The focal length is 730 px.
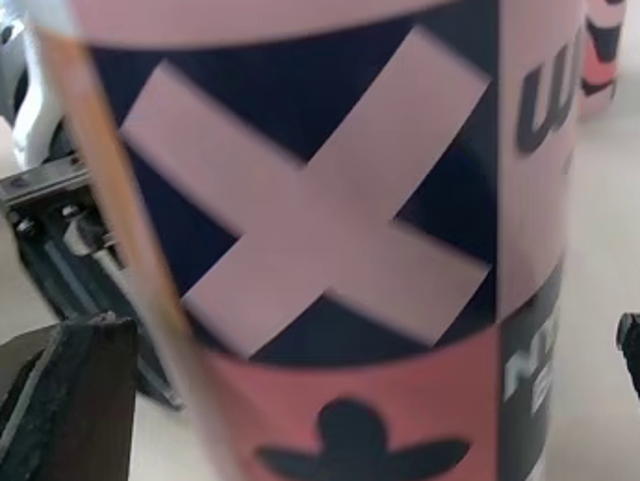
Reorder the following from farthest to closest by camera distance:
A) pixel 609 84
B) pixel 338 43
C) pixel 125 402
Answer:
pixel 609 84 > pixel 125 402 > pixel 338 43

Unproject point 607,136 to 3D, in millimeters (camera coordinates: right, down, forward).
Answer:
(117, -42, 297)

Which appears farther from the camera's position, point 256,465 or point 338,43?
point 256,465

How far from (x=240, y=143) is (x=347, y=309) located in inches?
0.91

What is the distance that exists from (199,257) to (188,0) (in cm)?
2.9

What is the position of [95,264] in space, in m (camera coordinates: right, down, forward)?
(-0.063, 0.007, 0.202)

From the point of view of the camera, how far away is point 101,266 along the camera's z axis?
0.670ft

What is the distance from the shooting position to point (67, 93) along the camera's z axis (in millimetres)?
80

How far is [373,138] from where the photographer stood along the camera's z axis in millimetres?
73

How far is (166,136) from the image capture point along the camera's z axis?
75mm

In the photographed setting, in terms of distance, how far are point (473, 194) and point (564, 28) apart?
0.82 inches

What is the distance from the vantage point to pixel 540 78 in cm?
8.0

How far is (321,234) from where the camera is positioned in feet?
0.26

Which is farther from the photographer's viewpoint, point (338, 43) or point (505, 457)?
point (505, 457)

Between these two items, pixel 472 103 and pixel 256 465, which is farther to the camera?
pixel 256 465

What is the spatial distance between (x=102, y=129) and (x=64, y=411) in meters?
0.03

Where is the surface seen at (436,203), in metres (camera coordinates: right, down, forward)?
(0.013, -0.004, 0.079)

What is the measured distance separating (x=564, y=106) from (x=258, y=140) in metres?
0.04

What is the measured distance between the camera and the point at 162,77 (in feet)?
0.23

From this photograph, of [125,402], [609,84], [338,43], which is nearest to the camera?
[338,43]

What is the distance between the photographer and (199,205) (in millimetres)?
78

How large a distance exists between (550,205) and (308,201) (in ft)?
0.12

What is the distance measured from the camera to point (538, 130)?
84 millimetres
